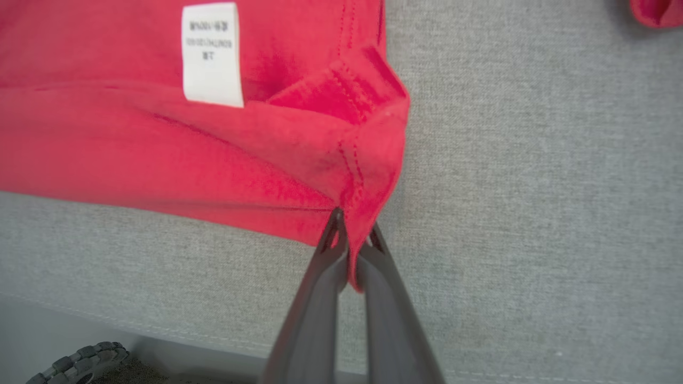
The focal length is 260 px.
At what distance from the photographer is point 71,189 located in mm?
146

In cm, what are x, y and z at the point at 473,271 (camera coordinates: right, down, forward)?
(6.0, 3.6, 11.9)

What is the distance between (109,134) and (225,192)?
0.077 m

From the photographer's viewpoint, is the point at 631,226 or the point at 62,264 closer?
the point at 631,226

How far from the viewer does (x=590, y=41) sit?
114 millimetres

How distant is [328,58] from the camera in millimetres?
124

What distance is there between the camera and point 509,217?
0.116 m

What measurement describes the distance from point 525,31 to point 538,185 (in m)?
0.071

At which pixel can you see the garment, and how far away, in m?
(214, 150), 0.134 m

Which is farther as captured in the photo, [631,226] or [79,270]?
[79,270]

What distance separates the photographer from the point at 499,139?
0.117 meters

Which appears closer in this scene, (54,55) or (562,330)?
(562,330)

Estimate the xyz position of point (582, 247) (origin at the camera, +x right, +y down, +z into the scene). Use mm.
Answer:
(106, 25, 112)

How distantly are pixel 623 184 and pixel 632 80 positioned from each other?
1.86 inches

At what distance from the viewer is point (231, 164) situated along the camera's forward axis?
133mm

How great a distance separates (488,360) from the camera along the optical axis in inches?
4.81

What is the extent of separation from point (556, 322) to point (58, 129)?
28.1 cm

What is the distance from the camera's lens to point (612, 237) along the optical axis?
110 mm
